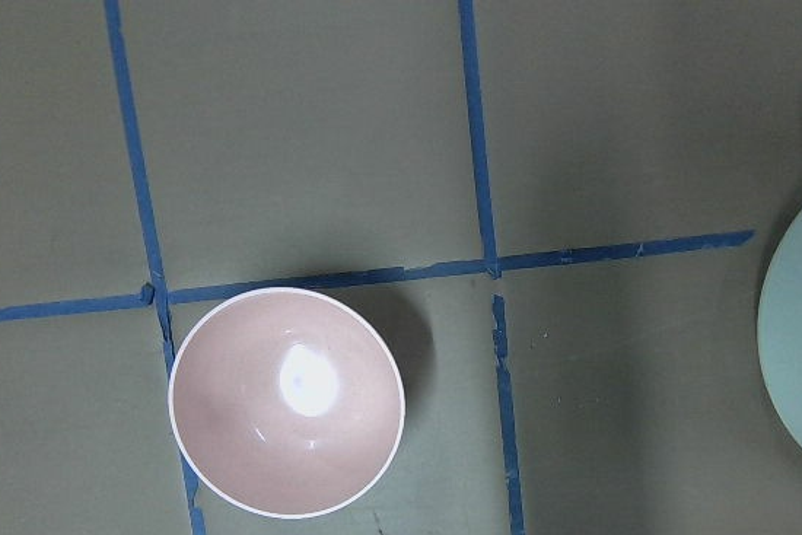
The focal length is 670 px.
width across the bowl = 15.0cm
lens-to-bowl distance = 48.8cm
